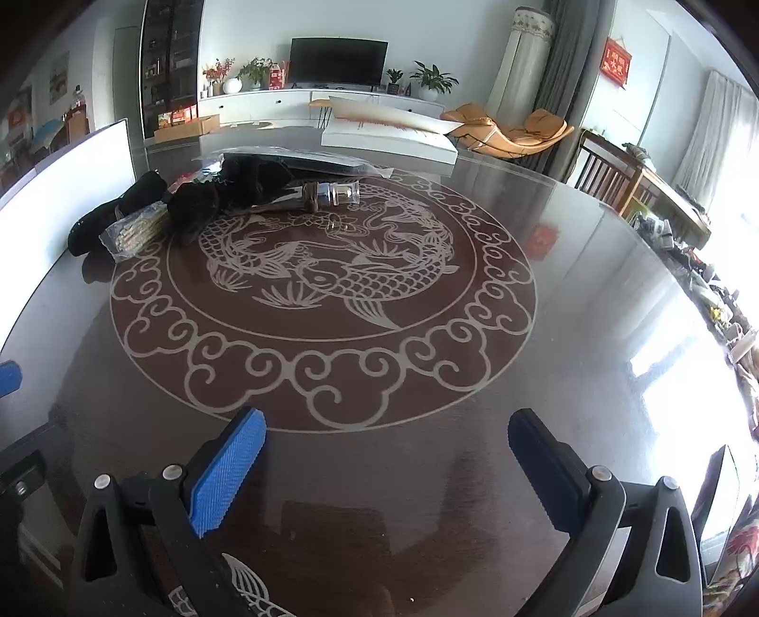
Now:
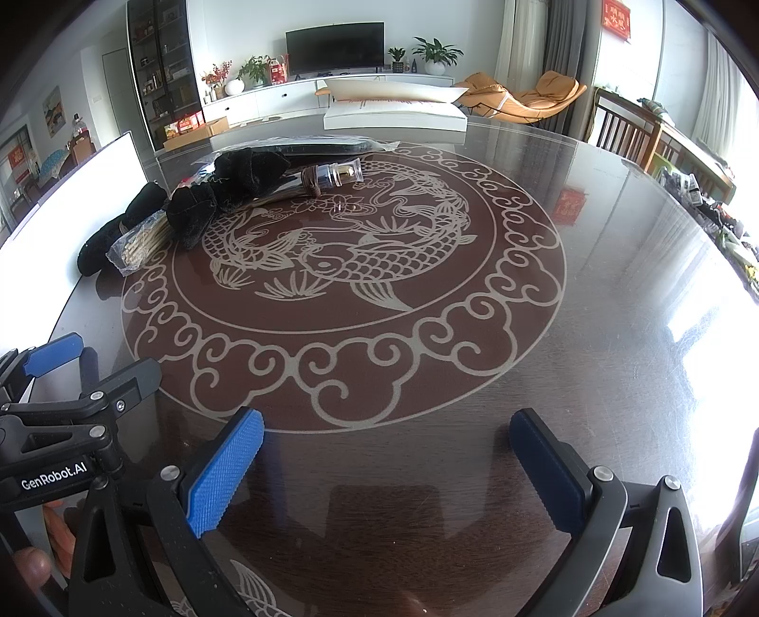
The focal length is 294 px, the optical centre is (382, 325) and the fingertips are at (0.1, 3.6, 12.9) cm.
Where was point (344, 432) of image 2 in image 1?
[337, 433]
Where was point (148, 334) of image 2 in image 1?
[139, 324]
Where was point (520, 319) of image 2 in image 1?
[494, 345]
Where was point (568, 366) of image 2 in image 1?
[533, 387]
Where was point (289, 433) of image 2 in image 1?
[285, 432]
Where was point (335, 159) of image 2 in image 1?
[334, 178]
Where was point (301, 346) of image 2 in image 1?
[297, 352]
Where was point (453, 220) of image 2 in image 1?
[438, 250]
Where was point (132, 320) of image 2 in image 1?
[122, 308]
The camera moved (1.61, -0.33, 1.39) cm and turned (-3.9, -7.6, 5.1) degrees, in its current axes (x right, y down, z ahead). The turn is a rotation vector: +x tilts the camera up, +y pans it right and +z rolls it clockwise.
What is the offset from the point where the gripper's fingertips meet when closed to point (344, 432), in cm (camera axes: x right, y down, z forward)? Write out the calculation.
Match in image 1: (337, 433)
Lens distortion: small
Without the rotation = (337, 433) rotated by (3.9, 7.6, -5.1) degrees = (385, 412)
Parallax in x = 385 - 344 = 41 px
Pixels from centre = 385 - 382 = 3 px
Depth = (focal length × move right - pixels from centre × move ahead) / parallax = (294 × 1.61 - 3 × 1.39) / 41 = (473.34 - 4.17) / 41 = 469.17 / 41 = 11.4 cm
Right of the camera ≈ -1.6 cm
Down from the camera ≈ 4.3 cm
From the fingertips = (right, down, depth) - fingertips = (-1.6, 4.3, 11.4) - (0.1, 3.6, 12.9) = (-1.7, 0.7, -1.5) cm
Between the fingers? yes
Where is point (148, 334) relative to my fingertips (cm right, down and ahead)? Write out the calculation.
Match in image 1: (139, 324)
Lens distortion: large, but it has little effect on this depth
Without the rotation = (139, 324) rotated by (3.9, 7.6, -5.1) degrees = (198, 323)
Parallax in x = 198 - 148 = 50 px
Pixels from centre = 198 - 382 = -184 px
Depth = (focal length × move right - pixels from centre × move ahead) / parallax = (294 × 1.61 - (-184) × 1.39) / 50 = (473.34 - (-255.76)) / 50 = 729.1 / 50 = 14.6 cm
Right of the camera ≈ -15.3 cm
Down from the camera ≈ 0.5 cm
From the fingertips = (right, down, depth) - fingertips = (-15.3, 0.5, 14.6) - (0.1, 3.6, 12.9) = (-15.4, -3.1, 1.7) cm
Between the fingers? no
